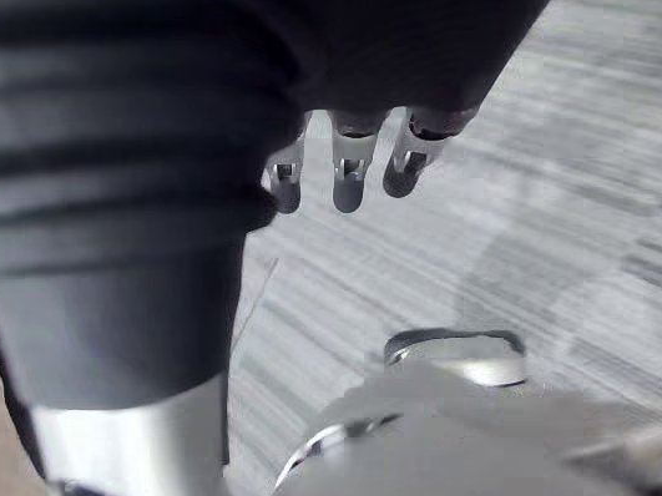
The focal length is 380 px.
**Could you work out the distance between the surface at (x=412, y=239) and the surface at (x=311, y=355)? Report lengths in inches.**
10in

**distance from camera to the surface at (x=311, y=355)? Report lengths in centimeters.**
63cm

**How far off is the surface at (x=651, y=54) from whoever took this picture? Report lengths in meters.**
0.50m

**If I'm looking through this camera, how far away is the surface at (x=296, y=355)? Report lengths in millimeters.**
645mm

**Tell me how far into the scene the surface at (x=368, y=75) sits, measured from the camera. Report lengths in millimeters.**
87mm

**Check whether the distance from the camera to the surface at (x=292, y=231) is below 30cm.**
no

